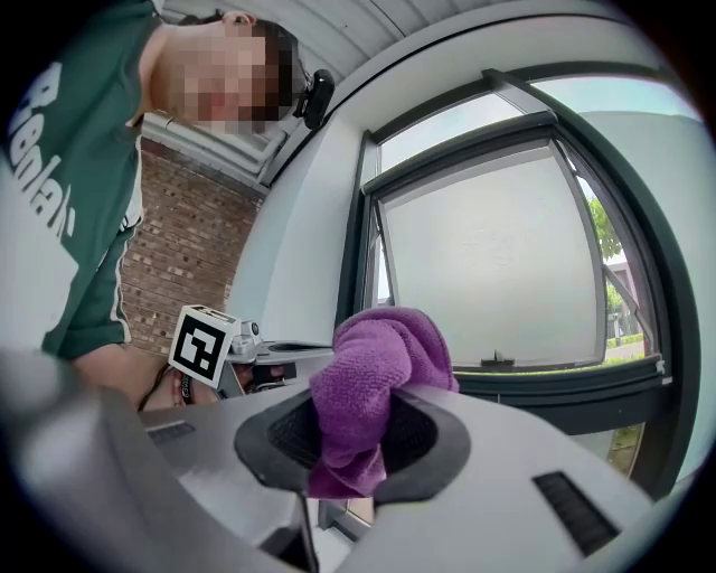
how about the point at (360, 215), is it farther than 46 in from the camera no
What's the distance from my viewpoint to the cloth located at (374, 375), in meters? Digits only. 0.076
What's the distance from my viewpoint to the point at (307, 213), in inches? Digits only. 20.6
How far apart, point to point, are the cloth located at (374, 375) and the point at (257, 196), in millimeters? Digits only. 1915
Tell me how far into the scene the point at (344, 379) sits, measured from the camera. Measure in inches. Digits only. 3.0
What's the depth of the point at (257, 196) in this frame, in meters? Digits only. 1.402
